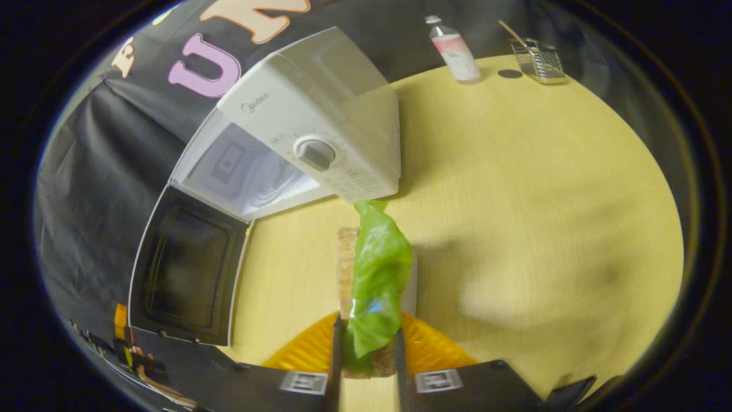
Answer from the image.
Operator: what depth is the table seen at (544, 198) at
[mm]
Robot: I'd estimate 188 mm.
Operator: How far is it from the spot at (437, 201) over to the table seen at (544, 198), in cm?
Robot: Roughly 13 cm in a straight line.
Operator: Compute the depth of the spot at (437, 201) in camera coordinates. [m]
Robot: It's about 0.27 m away.
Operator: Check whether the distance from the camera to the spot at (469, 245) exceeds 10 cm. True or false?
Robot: True
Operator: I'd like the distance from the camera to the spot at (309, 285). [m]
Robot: 0.32 m or so.
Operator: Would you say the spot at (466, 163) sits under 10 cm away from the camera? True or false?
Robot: False
